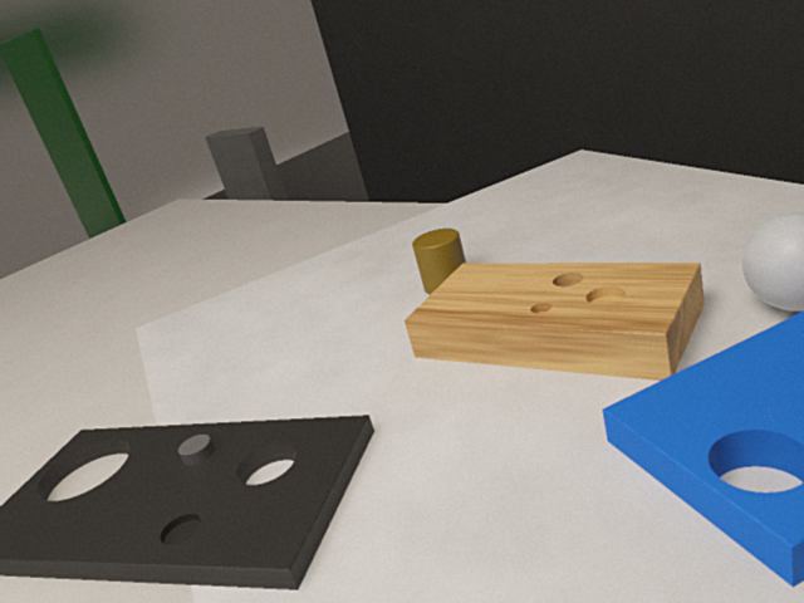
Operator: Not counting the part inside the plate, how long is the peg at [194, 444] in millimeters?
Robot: 6 millimetres
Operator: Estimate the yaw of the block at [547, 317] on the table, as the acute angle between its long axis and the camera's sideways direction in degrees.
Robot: 32 deg
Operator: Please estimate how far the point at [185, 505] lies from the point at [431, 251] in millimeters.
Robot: 209 millimetres
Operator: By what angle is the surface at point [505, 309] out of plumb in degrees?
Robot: 90 deg
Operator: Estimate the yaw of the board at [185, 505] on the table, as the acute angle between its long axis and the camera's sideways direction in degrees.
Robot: 16 deg
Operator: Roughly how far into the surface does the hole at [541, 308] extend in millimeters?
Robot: 5 millimetres
